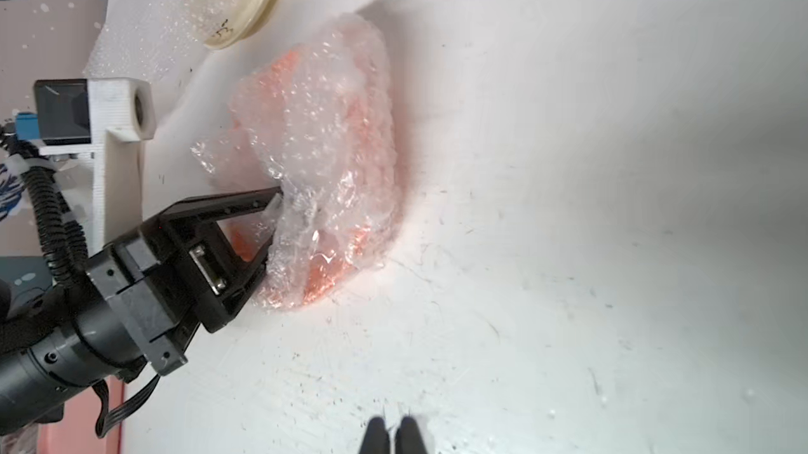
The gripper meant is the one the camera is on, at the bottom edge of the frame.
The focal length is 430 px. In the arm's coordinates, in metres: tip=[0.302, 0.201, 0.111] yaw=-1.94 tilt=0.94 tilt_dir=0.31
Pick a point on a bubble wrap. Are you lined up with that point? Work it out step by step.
Bubble wrap: at (310, 137)
Where the gripper would land if it went straight down: (553, 379)
Error right in the picture ~ -0.097 m
Error up in the picture ~ 0.102 m
Picture right, in the arm's axes = (cos(yaw), sin(yaw)) = (cos(-1.94), sin(-1.94)) = (-0.361, -0.933)
Picture up, in the arm's axes = (-sin(yaw), cos(yaw)) = (0.933, -0.361)
Move = error right * picture right + error up * picture up = -0.097 * (-0.361, -0.933) + 0.102 * (0.933, -0.361) = (0.130, 0.054) m
Goal = tip + move = (0.302, 0.201) + (0.130, 0.054) = (0.432, 0.255) m
Distance to move = sqrt(0.130**2 + 0.054**2) = 0.141 m
Lined up (within 0.02 m)? 0.141 >= 0.02, so no
